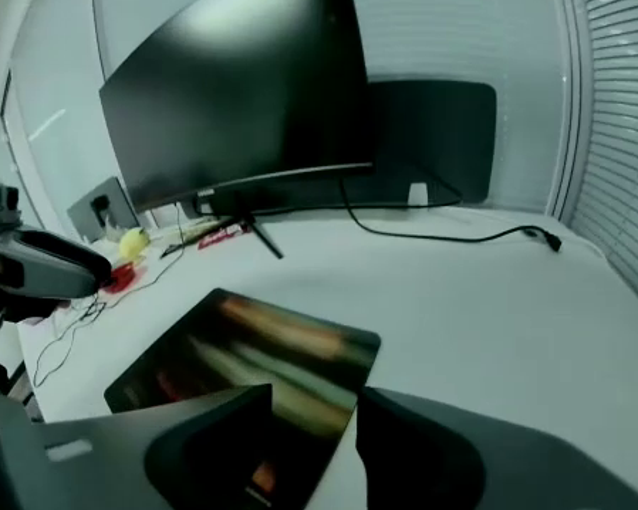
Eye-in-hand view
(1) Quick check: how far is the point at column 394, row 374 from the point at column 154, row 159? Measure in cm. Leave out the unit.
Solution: 54.9
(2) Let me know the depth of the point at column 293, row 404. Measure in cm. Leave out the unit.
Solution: 13.2
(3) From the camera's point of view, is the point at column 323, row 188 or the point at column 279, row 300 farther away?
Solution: point at column 323, row 188
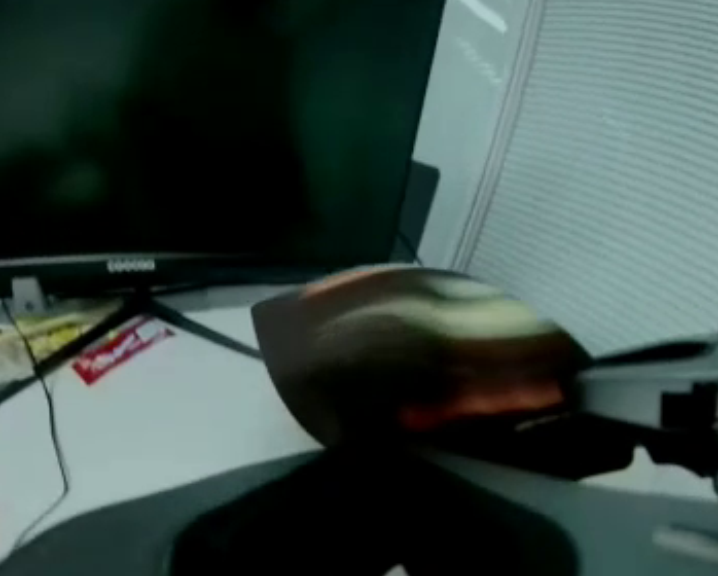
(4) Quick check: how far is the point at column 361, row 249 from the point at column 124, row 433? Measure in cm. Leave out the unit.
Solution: 32.7
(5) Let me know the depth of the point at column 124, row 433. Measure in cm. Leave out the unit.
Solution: 21.1
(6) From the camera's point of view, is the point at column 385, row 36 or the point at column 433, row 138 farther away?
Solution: point at column 433, row 138
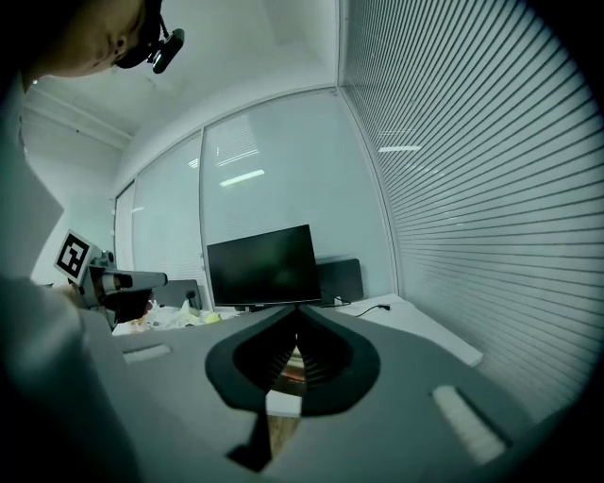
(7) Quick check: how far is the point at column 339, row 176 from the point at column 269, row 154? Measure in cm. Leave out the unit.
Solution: 48.0
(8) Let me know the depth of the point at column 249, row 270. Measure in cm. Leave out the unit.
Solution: 68.4
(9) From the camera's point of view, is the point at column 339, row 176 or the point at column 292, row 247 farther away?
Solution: point at column 339, row 176
